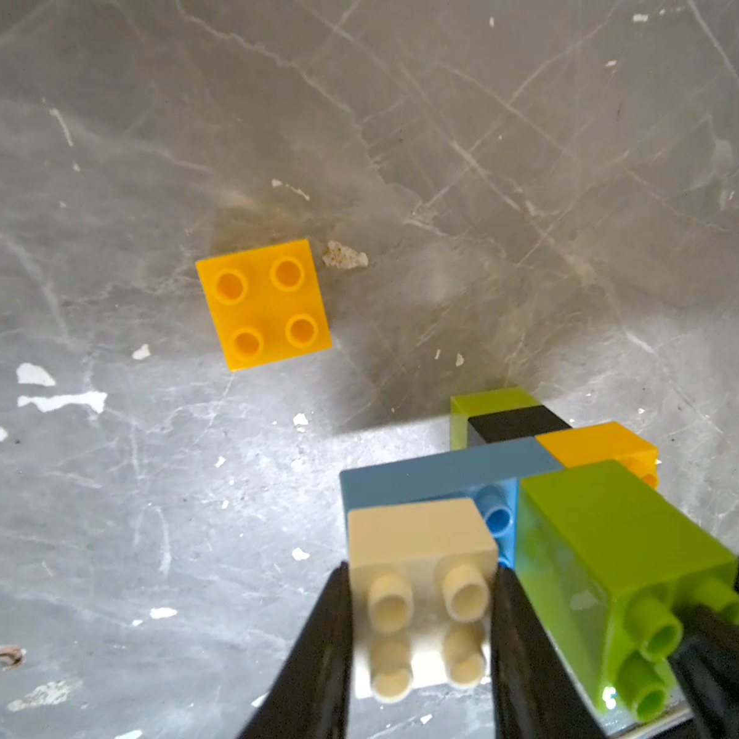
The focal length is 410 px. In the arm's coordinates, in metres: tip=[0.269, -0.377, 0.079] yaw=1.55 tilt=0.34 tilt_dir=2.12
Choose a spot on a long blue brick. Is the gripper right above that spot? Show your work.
Long blue brick: at (478, 473)
Spot straight below the gripper: (414, 594)
Gap right in the picture: about 0.027 m
Gap up in the picture: about 0.012 m
Picture right, in the arm's axes = (cos(yaw), sin(yaw)) = (cos(1.55), sin(1.55)) = (0.021, 1.000)
Picture up, in the arm's axes = (-sin(yaw), cos(yaw)) = (-1.000, 0.021)
Move = gap right * picture right + gap up * picture up = 0.027 * (0.021, 1.000) + 0.012 * (-1.000, 0.021) = (-0.011, 0.027) m
New position = tip + move = (0.269, -0.377) + (-0.011, 0.027) = (0.258, -0.350) m
Distance to move = sqrt((-0.011)^2 + 0.027^2) = 0.029 m
Lined up (within 0.02 m)? 0.029 >= 0.02, so no
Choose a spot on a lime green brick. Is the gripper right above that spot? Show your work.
Lime green brick: at (617, 565)
Spot straight below the gripper: (414, 594)
Gap right in the picture: about 0.038 m
Gap up in the picture: about 0.014 m
Picture right, in the arm's axes = (cos(yaw), sin(yaw)) = (cos(1.55), sin(1.55)) = (0.021, 1.000)
Picture up, in the arm's axes = (-sin(yaw), cos(yaw)) = (-1.000, 0.021)
Move = gap right * picture right + gap up * picture up = 0.038 * (0.021, 1.000) + 0.014 * (-1.000, 0.021) = (-0.013, 0.038) m
New position = tip + move = (0.269, -0.377) + (-0.013, 0.038) = (0.256, -0.339) m
Distance to move = sqrt((-0.013)^2 + 0.038^2) = 0.040 m
Lined up (within 0.02 m)? 0.040 >= 0.02, so no
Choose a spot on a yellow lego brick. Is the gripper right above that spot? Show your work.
Yellow lego brick: at (260, 286)
Spot straight below the gripper: (414, 594)
Gap right in the picture: about -0.030 m
Gap up in the picture: about 0.060 m
Picture right, in the arm's axes = (cos(yaw), sin(yaw)) = (cos(1.55), sin(1.55)) = (0.021, 1.000)
Picture up, in the arm's axes = (-sin(yaw), cos(yaw)) = (-1.000, 0.021)
Move = gap right * picture right + gap up * picture up = -0.030 * (0.021, 1.000) + 0.060 * (-1.000, 0.021) = (-0.061, -0.029) m
New position = tip + move = (0.269, -0.377) + (-0.061, -0.029) = (0.208, -0.406) m
Distance to move = sqrt((-0.061)^2 + (-0.029)^2) = 0.068 m
Lined up (within 0.02 m)? 0.068 >= 0.02, so no
